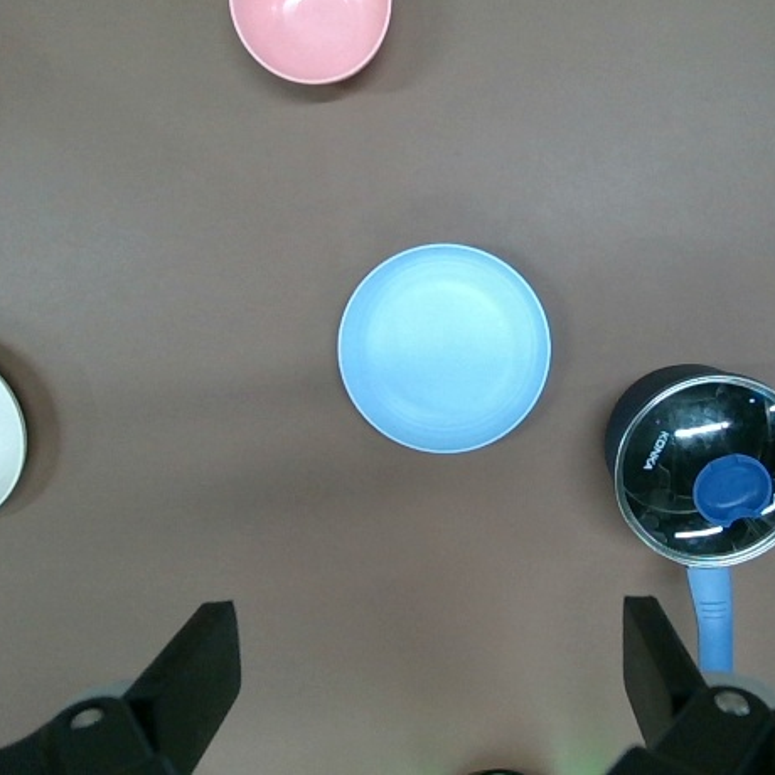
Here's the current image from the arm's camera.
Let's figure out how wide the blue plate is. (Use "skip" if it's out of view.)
The real-world width of the blue plate is close to 202 millimeters.

